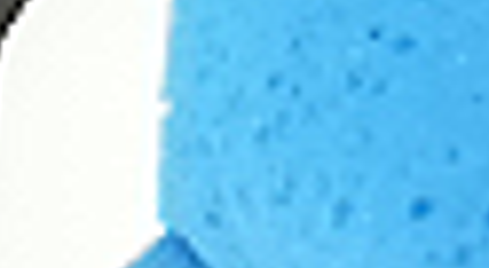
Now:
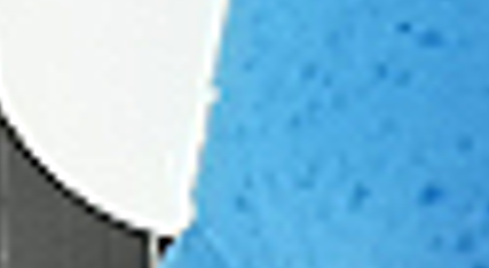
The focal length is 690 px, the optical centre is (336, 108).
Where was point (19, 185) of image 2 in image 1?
out of view
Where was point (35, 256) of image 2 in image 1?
out of view
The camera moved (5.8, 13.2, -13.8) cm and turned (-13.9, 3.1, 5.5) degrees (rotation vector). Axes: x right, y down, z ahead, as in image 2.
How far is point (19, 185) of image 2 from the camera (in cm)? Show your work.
In image 1: out of view, so can't triangulate
Depth ≈ 93.6 cm
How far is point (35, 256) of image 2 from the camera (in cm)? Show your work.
In image 1: out of view, so can't triangulate
Depth ≈ 97.9 cm
